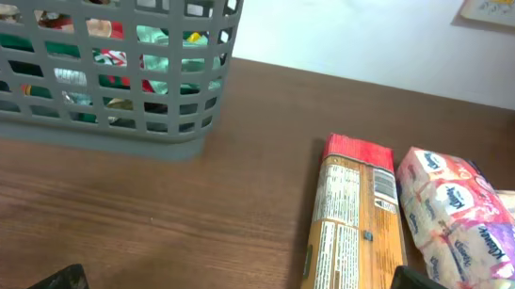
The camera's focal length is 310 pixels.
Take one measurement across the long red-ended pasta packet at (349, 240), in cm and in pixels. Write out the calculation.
Physical size ≈ 8.3 cm
Edge pixels: (310, 235), (402, 249)
Size in the image = √((402 − 310)² + (249 − 235)²) = 93 px
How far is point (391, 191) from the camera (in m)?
0.317
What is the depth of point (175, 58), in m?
0.242
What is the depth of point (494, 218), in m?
0.259
